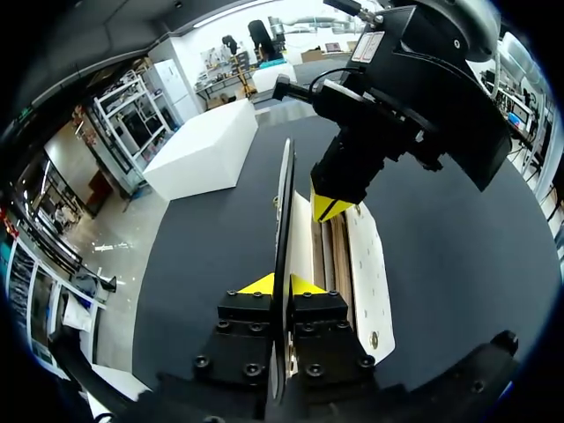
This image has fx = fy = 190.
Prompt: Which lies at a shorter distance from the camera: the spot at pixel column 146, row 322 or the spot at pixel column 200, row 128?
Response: the spot at pixel column 146, row 322

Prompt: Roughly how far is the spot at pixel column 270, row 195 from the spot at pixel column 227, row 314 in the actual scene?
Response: 15.6 inches

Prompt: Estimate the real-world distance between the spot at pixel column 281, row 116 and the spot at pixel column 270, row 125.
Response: 3.5 inches

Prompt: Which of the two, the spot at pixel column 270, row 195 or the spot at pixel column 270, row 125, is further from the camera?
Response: the spot at pixel column 270, row 125

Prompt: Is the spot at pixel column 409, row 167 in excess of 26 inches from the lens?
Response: no

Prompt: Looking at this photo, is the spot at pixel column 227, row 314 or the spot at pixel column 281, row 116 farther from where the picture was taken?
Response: the spot at pixel column 281, row 116

